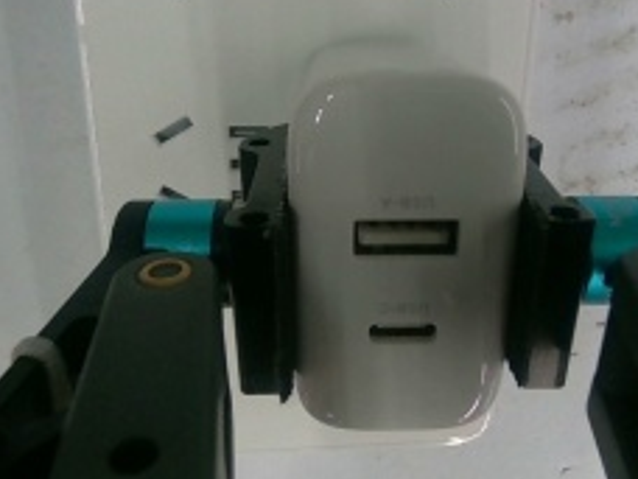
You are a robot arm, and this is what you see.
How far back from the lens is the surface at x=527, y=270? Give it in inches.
2.8 in.
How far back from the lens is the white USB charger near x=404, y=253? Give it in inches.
2.7 in.
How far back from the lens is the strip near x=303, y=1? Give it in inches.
4.3 in.
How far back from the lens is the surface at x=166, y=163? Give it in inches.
4.7 in.
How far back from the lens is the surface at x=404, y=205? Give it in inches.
2.6 in.
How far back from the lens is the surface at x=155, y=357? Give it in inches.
2.3 in.
